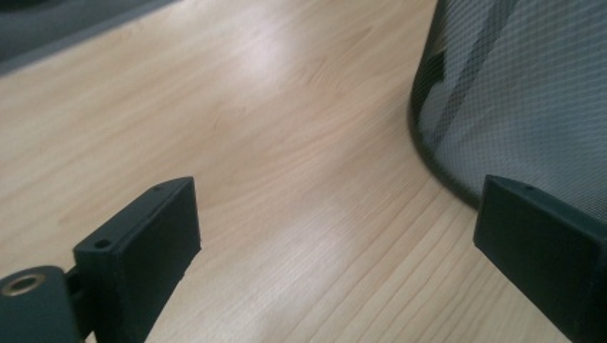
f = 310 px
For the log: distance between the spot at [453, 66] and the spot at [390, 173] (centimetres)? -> approx. 8.6 cm
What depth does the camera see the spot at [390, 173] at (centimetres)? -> approx. 23.6 cm
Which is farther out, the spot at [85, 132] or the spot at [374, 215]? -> the spot at [85, 132]
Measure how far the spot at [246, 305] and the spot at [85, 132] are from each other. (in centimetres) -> approx. 19.8 cm
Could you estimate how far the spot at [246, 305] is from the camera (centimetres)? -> approx. 18.6 cm
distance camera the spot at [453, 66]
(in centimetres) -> approx. 18.5 cm
